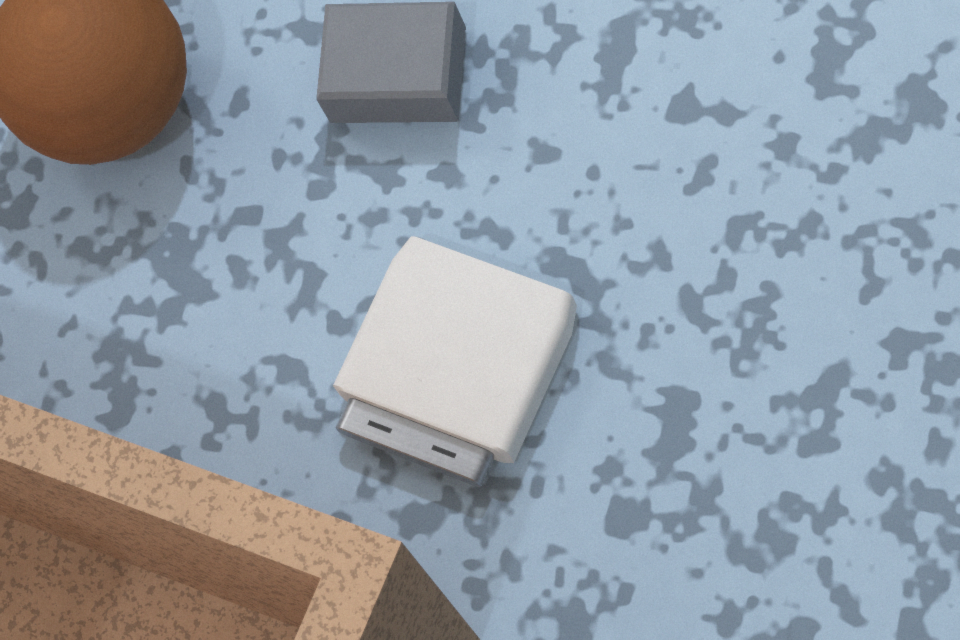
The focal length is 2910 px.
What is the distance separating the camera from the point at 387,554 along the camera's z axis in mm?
512

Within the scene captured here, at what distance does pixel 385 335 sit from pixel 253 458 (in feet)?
0.126

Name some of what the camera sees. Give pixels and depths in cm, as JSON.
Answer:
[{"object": "block", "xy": [391, 62], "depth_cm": 61.2}]

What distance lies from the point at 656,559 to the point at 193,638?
0.095 m

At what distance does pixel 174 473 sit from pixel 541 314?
99 millimetres

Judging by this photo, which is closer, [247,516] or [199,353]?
[247,516]

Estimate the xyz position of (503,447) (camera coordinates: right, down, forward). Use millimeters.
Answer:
(5, 26, 584)

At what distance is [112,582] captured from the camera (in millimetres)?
598

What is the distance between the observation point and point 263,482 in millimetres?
602

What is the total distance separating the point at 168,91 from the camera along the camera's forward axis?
610 millimetres

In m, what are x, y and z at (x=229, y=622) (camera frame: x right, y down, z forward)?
(-0.051, 0.061, 0.590)

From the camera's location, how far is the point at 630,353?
59.6 cm

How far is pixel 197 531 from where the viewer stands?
1.708 feet

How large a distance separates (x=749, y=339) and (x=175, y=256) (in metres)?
0.125

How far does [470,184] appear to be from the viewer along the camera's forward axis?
2.021 feet

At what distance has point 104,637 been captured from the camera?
594 millimetres

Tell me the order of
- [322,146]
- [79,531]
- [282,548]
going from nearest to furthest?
[282,548] → [79,531] → [322,146]

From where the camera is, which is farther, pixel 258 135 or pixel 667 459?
pixel 258 135
